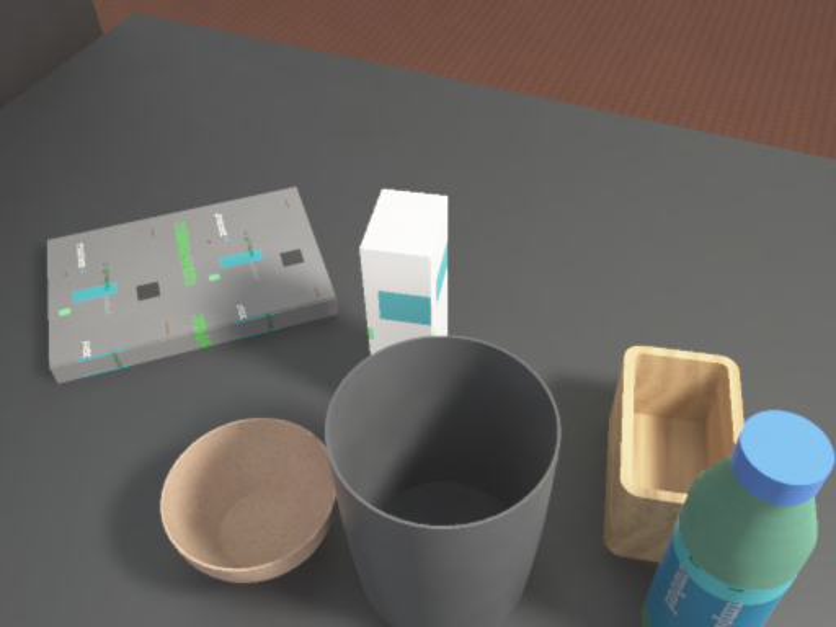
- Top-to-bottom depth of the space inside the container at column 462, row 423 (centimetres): 11.0cm
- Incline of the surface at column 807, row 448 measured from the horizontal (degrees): 0 degrees
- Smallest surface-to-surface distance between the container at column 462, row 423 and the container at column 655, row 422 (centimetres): 3.6cm
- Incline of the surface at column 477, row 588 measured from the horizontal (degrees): 88 degrees
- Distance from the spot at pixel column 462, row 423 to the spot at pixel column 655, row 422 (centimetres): 12.3cm
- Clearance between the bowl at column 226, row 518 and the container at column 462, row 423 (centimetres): 0.6cm
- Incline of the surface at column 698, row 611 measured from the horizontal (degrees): 90 degrees
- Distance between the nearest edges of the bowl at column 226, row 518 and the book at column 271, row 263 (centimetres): 9.8cm
